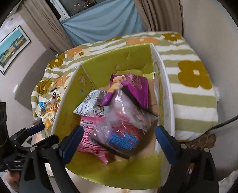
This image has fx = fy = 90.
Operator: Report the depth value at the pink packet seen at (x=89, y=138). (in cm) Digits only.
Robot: 17.1
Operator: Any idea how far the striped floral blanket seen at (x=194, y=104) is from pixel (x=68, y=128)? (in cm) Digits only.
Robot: 53.1
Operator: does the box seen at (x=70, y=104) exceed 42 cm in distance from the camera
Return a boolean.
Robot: False
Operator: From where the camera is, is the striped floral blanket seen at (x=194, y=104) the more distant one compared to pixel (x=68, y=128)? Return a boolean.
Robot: True
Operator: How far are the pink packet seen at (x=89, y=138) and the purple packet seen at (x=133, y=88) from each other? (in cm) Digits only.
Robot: 13.8
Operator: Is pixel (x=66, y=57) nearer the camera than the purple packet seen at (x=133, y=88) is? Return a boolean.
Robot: False
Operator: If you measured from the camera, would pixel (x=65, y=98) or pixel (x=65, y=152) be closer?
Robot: pixel (x=65, y=152)
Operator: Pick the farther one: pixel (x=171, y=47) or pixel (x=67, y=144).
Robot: pixel (x=171, y=47)
